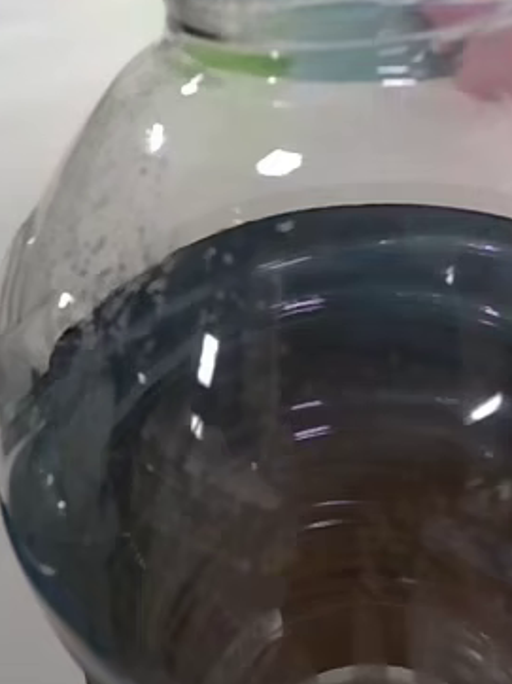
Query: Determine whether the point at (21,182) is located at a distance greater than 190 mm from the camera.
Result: Yep
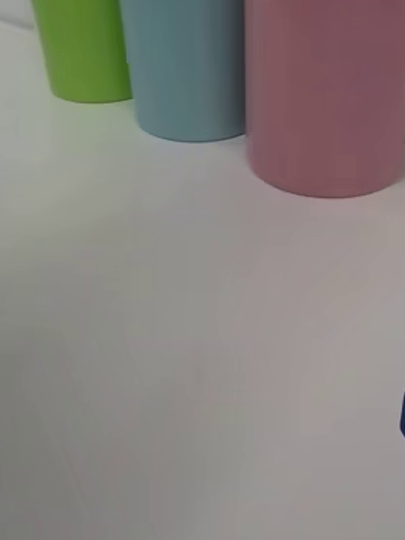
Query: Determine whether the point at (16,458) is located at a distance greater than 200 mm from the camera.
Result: Yep
